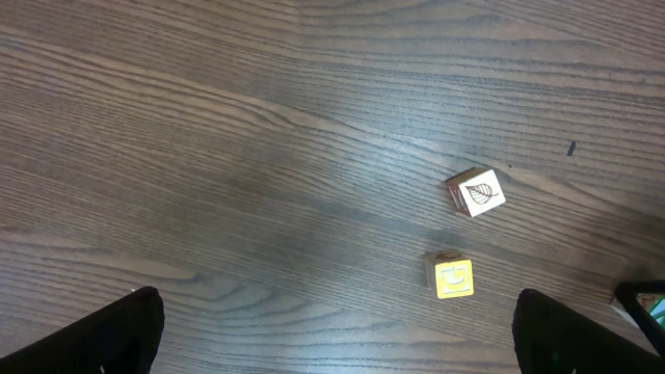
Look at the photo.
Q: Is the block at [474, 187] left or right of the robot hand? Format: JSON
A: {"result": "right"}
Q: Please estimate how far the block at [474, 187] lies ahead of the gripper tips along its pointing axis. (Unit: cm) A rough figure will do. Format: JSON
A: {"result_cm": 17}
